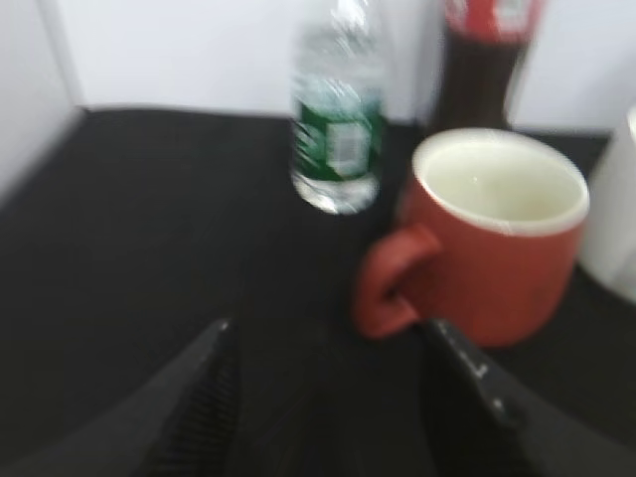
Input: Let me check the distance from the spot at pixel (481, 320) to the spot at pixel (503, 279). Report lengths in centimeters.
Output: The distance is about 2.5 cm.
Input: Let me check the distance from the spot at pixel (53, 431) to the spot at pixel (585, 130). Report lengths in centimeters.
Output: The distance is about 43.9 cm.
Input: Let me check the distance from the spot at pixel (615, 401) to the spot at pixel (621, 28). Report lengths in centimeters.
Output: The distance is about 29.5 cm.
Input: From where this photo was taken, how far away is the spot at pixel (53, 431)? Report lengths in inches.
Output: Roughly 8.3 in from the viewpoint.
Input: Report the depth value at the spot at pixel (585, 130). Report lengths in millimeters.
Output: Roughly 426 mm from the viewpoint.
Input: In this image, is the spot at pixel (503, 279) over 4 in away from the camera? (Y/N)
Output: Y
